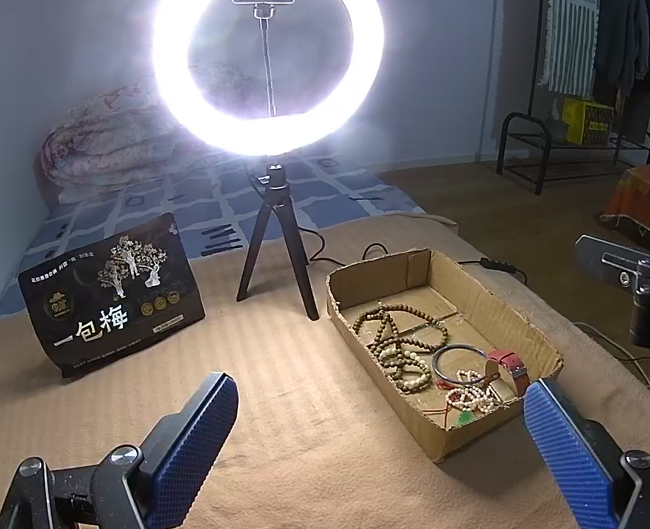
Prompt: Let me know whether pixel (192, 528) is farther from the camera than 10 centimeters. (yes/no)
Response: Yes.

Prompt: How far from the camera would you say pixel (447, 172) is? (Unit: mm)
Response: 1993 millimeters.

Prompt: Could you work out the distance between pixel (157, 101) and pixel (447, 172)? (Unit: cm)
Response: 156.8 centimeters.

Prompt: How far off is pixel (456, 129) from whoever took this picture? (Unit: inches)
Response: 79.5 inches.

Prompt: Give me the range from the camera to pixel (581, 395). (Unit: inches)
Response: 13.6 inches.

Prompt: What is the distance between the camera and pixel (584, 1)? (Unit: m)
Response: 1.313 meters.

